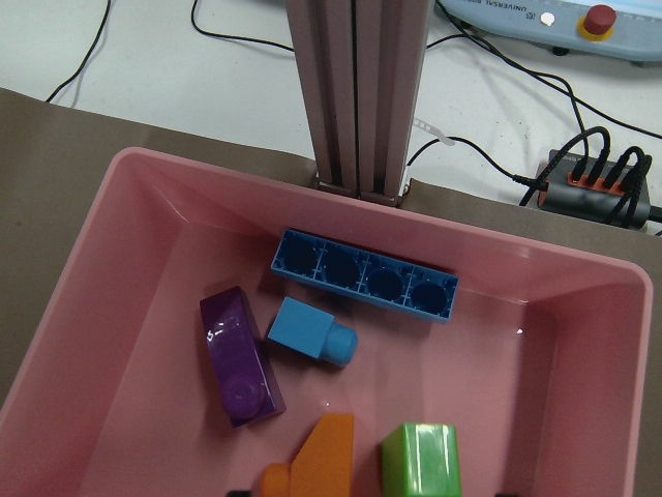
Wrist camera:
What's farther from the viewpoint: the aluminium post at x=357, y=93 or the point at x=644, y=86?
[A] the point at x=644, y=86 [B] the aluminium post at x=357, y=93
A
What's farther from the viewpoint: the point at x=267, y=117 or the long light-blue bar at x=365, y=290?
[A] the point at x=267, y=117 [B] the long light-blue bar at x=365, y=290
A
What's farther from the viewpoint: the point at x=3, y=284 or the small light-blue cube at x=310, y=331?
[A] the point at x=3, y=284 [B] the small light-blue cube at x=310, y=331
A
